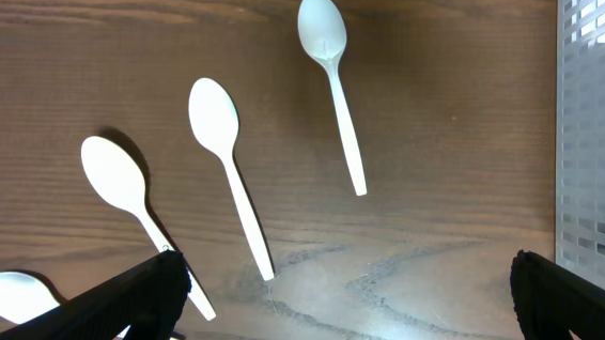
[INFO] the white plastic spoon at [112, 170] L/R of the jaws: left
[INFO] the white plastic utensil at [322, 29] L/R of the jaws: left
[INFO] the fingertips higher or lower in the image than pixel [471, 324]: higher
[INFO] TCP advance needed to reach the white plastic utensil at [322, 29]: 8.7 inches
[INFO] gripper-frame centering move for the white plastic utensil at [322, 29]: 0.7 inches left / 1.4 inches up
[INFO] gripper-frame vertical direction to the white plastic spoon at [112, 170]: down
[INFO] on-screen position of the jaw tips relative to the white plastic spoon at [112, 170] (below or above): below
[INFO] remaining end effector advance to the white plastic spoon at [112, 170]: 6.4 inches
